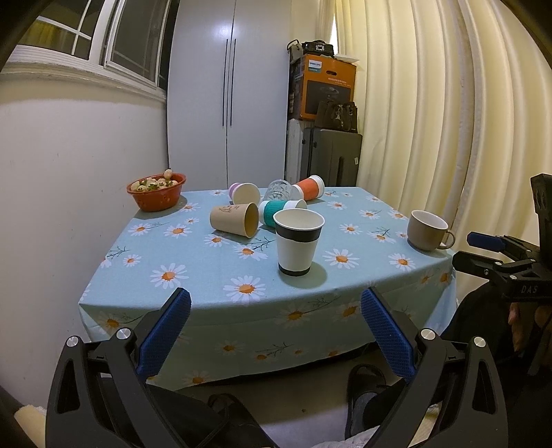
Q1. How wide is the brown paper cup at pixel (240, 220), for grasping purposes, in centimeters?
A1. approximately 5.7 cm

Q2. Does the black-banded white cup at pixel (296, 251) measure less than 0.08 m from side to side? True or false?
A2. true

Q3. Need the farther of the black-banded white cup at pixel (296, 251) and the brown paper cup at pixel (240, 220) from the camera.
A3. the brown paper cup

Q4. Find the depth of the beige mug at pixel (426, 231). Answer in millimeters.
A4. approximately 380 mm

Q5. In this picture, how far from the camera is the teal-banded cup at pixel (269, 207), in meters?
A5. approximately 0.453 m

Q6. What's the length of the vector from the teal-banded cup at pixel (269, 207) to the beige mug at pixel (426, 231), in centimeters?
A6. approximately 35.2 cm

